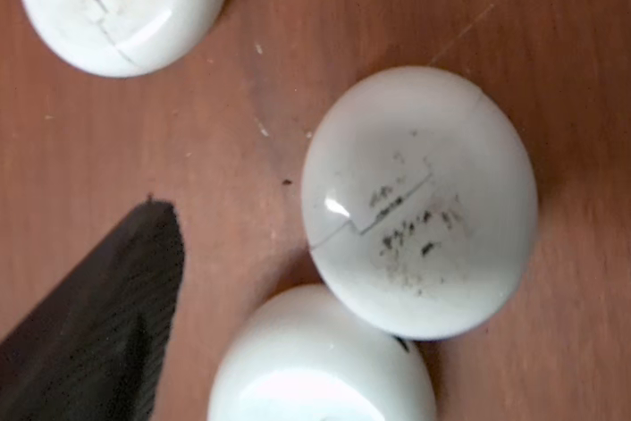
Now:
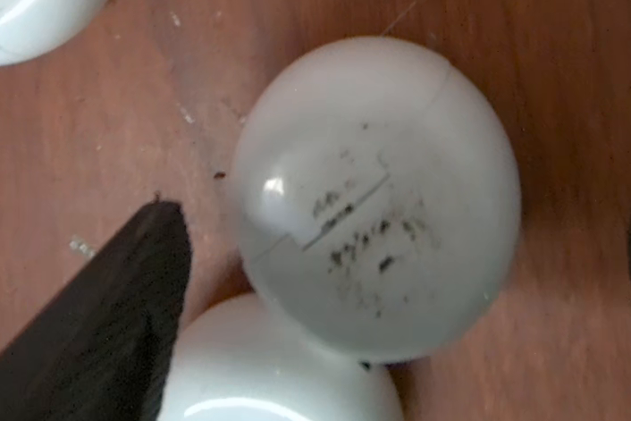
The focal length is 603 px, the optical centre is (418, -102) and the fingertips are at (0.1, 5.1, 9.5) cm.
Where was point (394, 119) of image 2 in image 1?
[437, 129]
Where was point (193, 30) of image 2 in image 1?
[272, 58]
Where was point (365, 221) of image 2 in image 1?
[411, 211]
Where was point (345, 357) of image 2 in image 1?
[390, 332]
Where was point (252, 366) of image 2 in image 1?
[312, 340]
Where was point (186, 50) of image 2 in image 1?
[265, 74]
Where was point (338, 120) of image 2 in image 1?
[393, 128]
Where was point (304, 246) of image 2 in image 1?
[361, 231]
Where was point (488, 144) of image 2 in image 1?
[511, 156]
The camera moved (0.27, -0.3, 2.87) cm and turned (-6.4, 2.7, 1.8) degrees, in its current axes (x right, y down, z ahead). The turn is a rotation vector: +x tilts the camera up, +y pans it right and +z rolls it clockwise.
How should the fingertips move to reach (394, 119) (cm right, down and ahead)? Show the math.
Match in image 1: (437, 129)
Lens distortion: small
Corrected for the turn = (437, 129) rotated by (6.4, -2.7, -1.8) degrees = (414, 54)
Parallax in y = 54 - 119 = -65 px
Pixels from centre = 54 - (-102) = 156 px
Depth = (focal length × move down - pixels from centre × move ahead) / parallax = (603 × (-0.3) - 156 × 2.87) / (-65) = (-180.9 - 447.72) / (-65) = -628.62 / (-65) = 9.7 cm
Right of the camera ≈ -0.4 cm
Down from the camera ≈ 3.3 cm
From the fingertips = (right, down, depth) - fingertips = (-0.4, 3.3, 9.7) - (0.1, 5.1, 9.5) = (-0.5, -1.8, 0.2) cm
Between the fingers? maybe
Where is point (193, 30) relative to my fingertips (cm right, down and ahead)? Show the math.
Match in image 1: (272, 58)
Lens distortion: small
Corrected for the turn = (272, 58) rotated by (6.4, -2.7, -1.8) degrees = (249, -6)
Parallax in x = 249 - 193 = 56 px
Pixels from centre = 249 - 418 = -169 px
Depth = (focal length × move right - pixels from centre × move ahead) / parallax = (603 × 0.27 - (-169) × 2.87) / 56 = (162.81 - (-485.03)) / 56 = 647.84 / 56 = 11.6 cm
Right of the camera = (x - centre x) × depth / focal length = (193 - 418) × 11.6 / 603 = -4.3 cm
Down from the camera = (y - centre y) × depth / focal length = (30 - (-102)) × 11.6 / 603 = 2.5 cm
From the fingertips = (right, down, depth) - fingertips = (-4.3, 2.5, 11.6) - (0.1, 5.1, 9.5) = (-4.4, -2.6, 2.1) cm
Between the fingers? no
